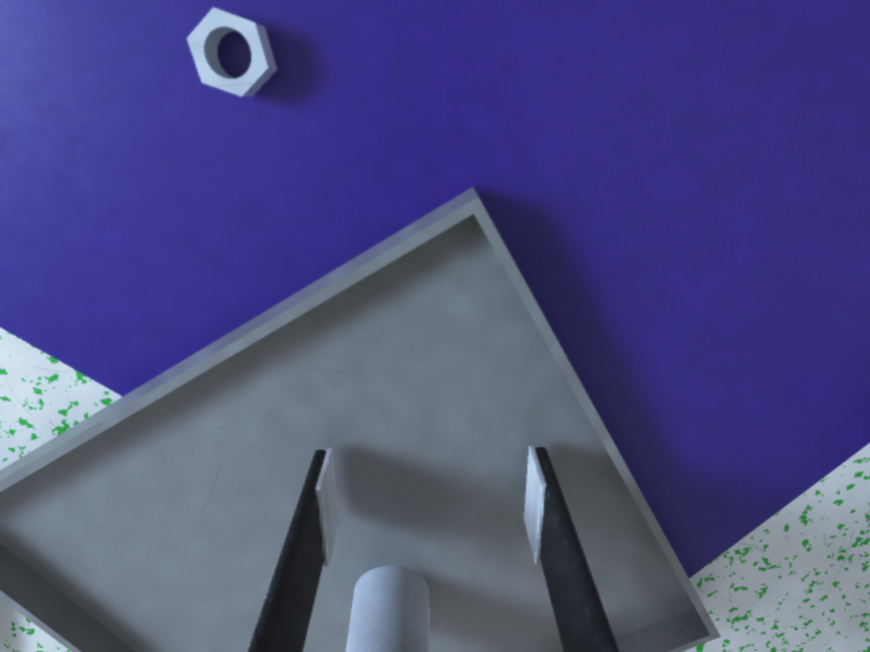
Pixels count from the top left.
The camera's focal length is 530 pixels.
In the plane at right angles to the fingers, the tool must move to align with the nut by four centimetres left and ten centimetres up.
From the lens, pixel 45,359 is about thirteen centimetres away.
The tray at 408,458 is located one centimetre from the end effector's fingertips.
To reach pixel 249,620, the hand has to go left.
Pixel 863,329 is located eleven centimetres from the end effector's fingertips.
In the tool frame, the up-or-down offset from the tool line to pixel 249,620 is five centimetres down.
